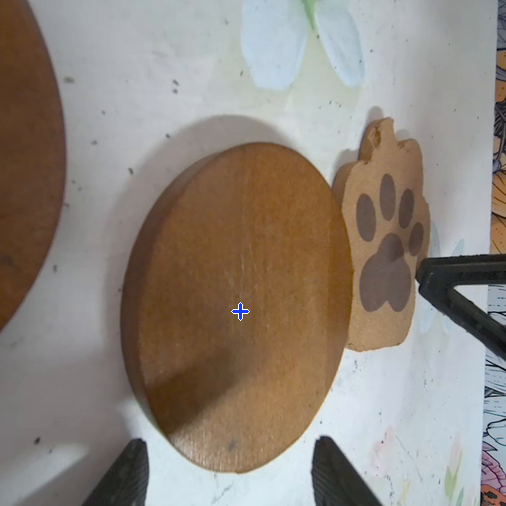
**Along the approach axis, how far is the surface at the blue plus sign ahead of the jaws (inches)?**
approximately 1.2 inches

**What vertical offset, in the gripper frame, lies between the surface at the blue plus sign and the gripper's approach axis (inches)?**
1.1 inches up

